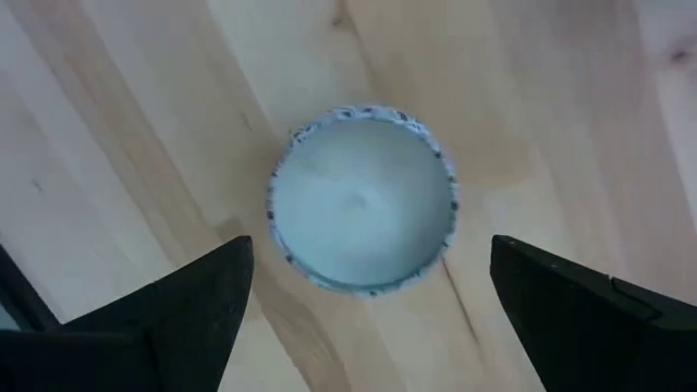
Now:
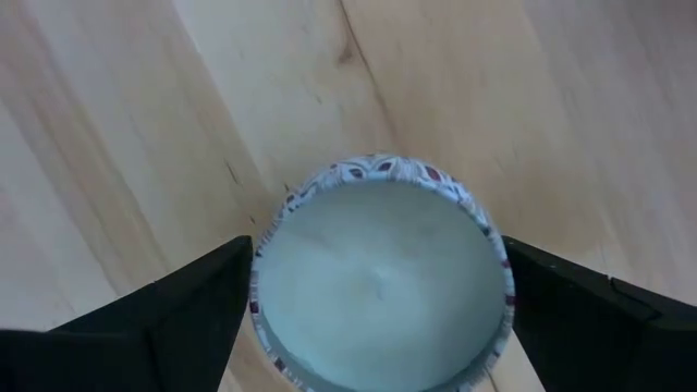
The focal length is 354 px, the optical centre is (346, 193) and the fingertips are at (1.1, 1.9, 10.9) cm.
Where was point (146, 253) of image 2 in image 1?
[170, 181]
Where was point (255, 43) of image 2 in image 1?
[265, 9]
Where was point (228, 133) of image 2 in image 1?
[242, 86]
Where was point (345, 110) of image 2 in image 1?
[337, 67]
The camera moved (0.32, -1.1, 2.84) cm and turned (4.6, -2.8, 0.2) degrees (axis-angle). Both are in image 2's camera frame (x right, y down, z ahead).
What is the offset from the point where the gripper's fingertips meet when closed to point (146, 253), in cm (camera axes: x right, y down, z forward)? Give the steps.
Same point in image 1: (170, 181)
Lens distortion: small
With the camera's turn undone = (170, 181) rotated by (-4.6, 2.8, -0.2) degrees = (191, 210)
Disparity in x = 191 - 146 = 45 px
Pixels from centre = 191 - 346 = -155 px
Depth = (focal length * move right - pixels from centre * move ahead) / disparity = (354 * 0.32 - (-155) * 2.84) / 45 = (113.28 - (-440.2)) / 45 = 553.48 / 45 = 12.3 cm
Right of the camera = (x - centre x) * depth / focal length = (146 - 346) * 12.3 / 354 = -6.9 cm
Down from the camera = (y - centre y) * depth / focal length = (253 - 193) * 12.3 / 354 = 2.1 cm
Offset = (right, down, depth) - fingertips = (-6.9, 2.1, 12.3) - (1.1, 1.9, 10.9) = (-8.0, 0.2, 1.4) cm
Is that point where the fingertips would close? no
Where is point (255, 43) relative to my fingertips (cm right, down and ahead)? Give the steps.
Same point in image 1: (265, 9)
Lens distortion: small
With the camera's turn undone = (265, 9) rotated by (-4.6, 2.8, -0.2) degrees = (285, 46)
Disparity in x = 285 - 255 = 30 px
Pixels from centre = 285 - 346 = -61 px
Depth = (focal length * move right - pixels from centre * move ahead) / disparity = (354 * 0.32 - (-61) * 2.84) / 30 = (113.28 - (-173.24)) / 30 = 286.52 / 30 = 9.6 cm
Right of the camera = (x - centre x) * depth / focal length = (255 - 346) * 9.6 / 354 = -2.5 cm
Down from the camera = (y - centre y) * depth / focal length = (43 - 193) * 9.6 / 354 = -4.1 cm
Offset = (right, down, depth) - fingertips = (-2.5, -4.1, 9.6) - (1.1, 1.9, 10.9) = (-3.6, -6.0, -1.3) cm
Is that point where the fingertips would close? no
